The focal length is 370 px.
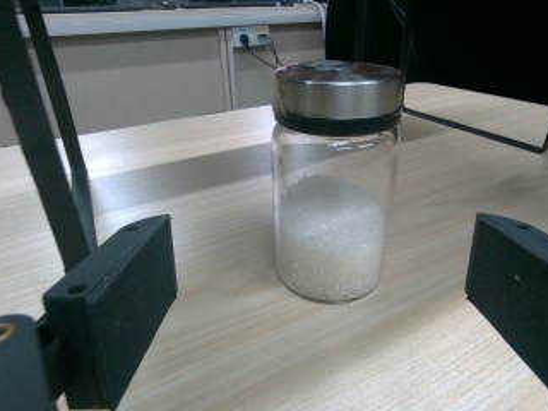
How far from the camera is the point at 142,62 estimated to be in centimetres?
128.2

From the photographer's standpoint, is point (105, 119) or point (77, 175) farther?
point (105, 119)

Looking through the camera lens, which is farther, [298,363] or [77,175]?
[77,175]

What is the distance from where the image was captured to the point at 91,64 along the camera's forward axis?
1210 millimetres

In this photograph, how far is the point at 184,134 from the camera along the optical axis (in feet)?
1.352

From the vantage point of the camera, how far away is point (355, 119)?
136mm

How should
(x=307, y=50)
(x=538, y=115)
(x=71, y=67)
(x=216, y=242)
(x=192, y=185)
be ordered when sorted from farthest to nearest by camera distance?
(x=307, y=50) > (x=71, y=67) > (x=538, y=115) > (x=192, y=185) > (x=216, y=242)

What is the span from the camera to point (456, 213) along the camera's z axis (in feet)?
0.778

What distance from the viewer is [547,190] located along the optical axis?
261mm

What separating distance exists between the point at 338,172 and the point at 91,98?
1310 millimetres

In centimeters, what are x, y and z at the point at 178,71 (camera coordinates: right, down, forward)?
(-33.9, -48.3, 135.0)

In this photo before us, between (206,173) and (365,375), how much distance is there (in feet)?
0.704

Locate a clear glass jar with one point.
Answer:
(333, 184)

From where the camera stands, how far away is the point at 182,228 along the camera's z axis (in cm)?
23.3

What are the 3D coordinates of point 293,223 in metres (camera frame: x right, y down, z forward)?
(0.009, 0.008, 0.162)

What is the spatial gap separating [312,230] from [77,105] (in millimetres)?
1304

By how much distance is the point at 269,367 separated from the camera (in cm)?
14.1

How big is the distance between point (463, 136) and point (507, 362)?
297mm
